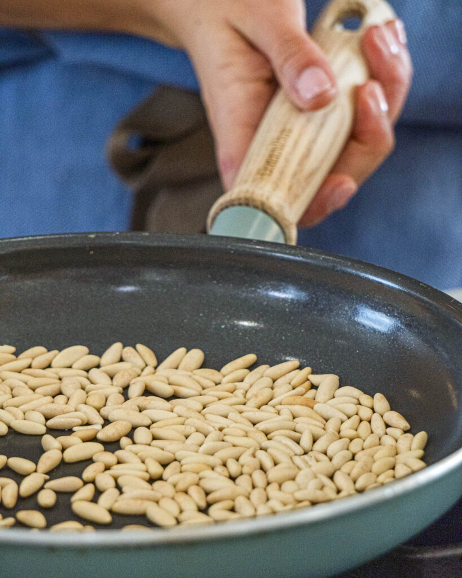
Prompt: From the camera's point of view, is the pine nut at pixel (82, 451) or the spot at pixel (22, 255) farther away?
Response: the spot at pixel (22, 255)

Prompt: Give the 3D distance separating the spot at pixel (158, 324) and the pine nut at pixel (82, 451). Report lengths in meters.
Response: 0.079 meters

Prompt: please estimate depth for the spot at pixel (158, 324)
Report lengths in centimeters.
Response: 43.2 centimeters

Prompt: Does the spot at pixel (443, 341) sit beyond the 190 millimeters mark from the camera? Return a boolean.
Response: true

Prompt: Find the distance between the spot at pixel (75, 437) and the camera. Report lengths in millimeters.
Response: 372 millimeters

